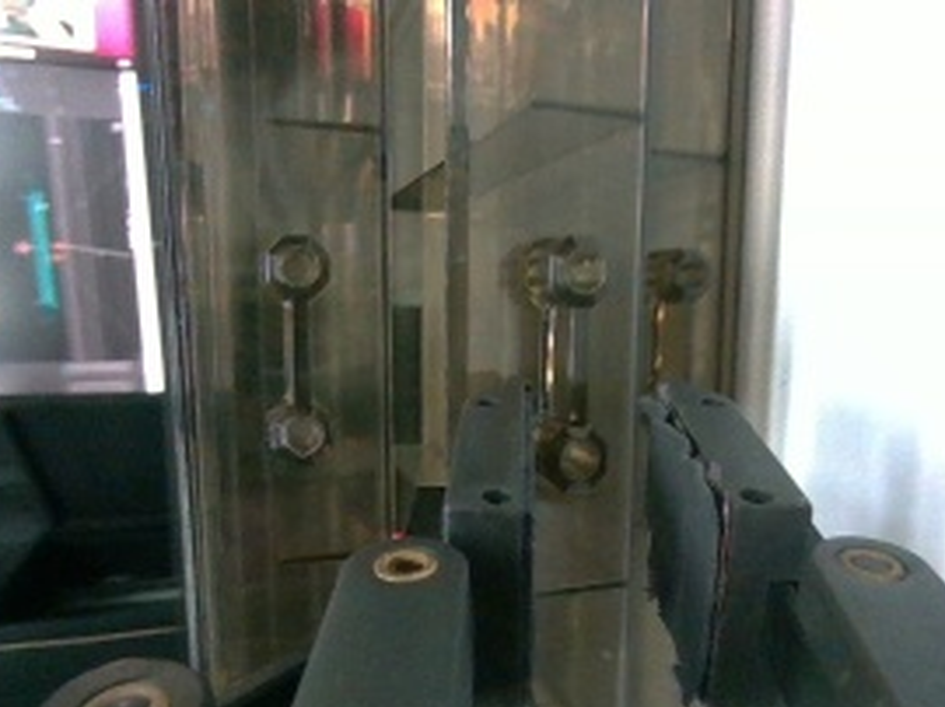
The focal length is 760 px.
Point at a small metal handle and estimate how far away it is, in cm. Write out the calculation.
Position in the image: (295, 260)
Edges: (293, 236), (293, 453)
Size in pixels = 453 - 236 = 217 px
True size ≈ 3.1 cm
Depth = focal length * true size / size in pixels = 760 * 3.1 / 217 = 10.9 cm
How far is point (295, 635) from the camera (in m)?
0.120
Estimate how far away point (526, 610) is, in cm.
7.5
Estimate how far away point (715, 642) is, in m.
0.074
